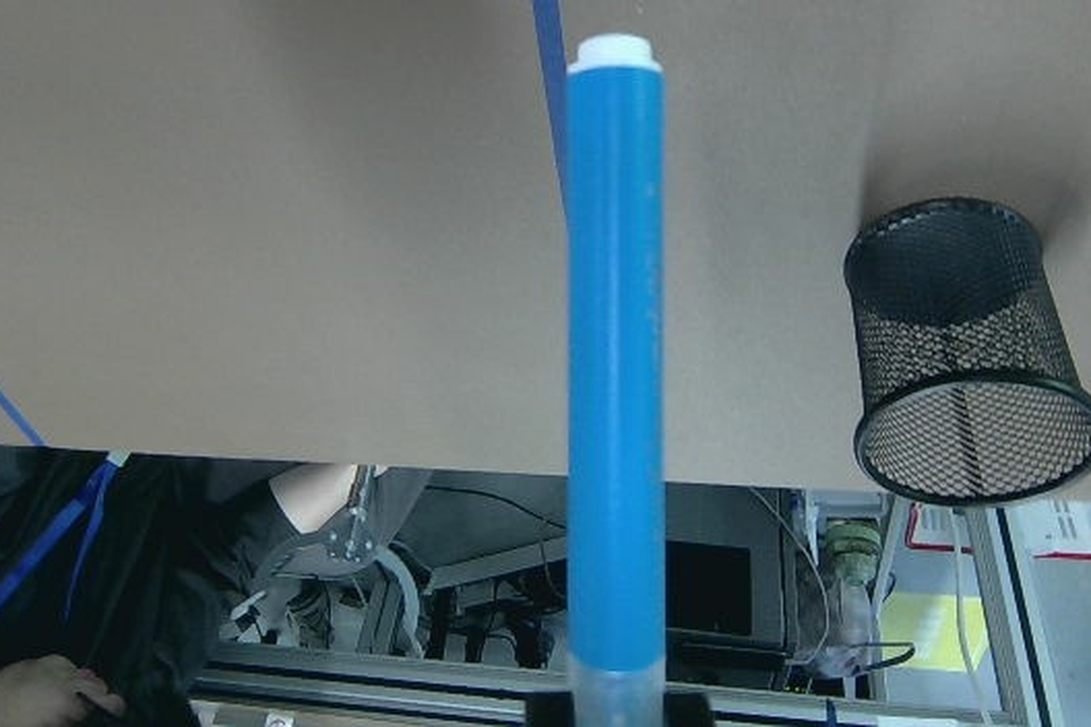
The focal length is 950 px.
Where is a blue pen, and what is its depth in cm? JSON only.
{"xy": [612, 87], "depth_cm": 12.2}
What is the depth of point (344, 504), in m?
1.20
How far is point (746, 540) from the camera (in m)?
1.60
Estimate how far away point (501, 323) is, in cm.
50.1
